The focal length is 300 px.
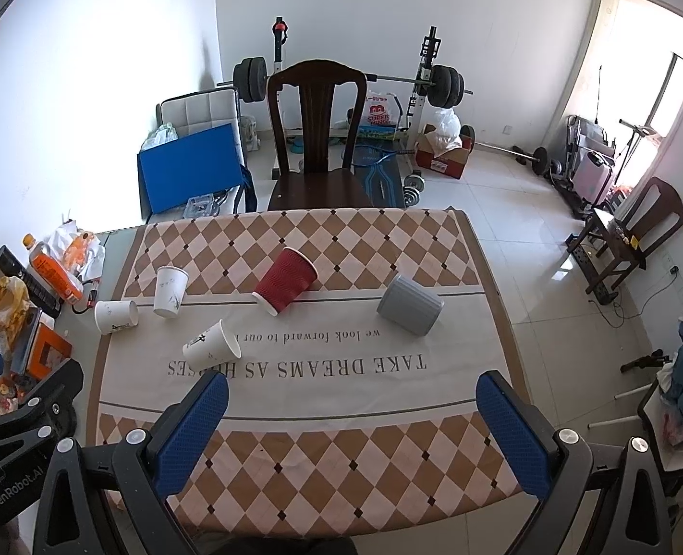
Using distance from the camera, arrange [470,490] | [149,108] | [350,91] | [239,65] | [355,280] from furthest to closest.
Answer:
[350,91] > [239,65] > [149,108] > [355,280] > [470,490]

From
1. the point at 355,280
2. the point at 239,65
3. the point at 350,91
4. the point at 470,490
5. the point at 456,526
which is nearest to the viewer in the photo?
the point at 470,490

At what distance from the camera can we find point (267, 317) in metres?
0.561

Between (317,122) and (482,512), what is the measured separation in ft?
6.052

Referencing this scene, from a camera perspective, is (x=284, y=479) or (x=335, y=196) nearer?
(x=284, y=479)

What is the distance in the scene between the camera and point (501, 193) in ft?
6.795

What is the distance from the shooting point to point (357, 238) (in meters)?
0.690

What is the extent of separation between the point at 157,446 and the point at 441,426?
0.495m

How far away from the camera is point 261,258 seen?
0.644m

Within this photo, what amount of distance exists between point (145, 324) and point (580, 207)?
10.136 ft

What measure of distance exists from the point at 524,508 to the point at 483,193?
6.890 ft

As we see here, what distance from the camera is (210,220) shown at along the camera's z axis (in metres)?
0.709

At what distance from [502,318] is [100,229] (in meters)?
1.266

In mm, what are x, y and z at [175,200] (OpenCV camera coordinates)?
(-735, -345, 1127)

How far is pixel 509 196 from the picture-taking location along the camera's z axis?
2069 mm

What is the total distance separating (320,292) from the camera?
0.599 metres

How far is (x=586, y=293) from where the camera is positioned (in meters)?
1.537

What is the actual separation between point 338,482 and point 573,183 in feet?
10.157

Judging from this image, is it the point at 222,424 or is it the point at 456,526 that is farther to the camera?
the point at 456,526

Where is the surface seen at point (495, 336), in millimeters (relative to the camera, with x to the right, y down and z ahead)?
(324, 123, 553)

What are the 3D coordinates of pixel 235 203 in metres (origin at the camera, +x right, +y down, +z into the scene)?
(-0.468, -0.328, 1.214)

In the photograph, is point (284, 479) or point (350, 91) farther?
point (350, 91)

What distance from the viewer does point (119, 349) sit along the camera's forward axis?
1.622ft
